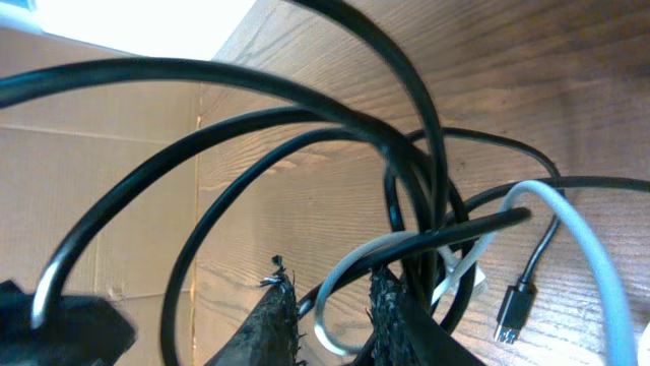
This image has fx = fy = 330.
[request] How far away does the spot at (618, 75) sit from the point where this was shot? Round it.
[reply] About 18 cm from the camera.
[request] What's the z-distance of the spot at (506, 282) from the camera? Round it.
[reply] I'd say 22 cm.
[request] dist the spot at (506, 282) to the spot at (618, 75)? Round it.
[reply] Looks like 14 cm.
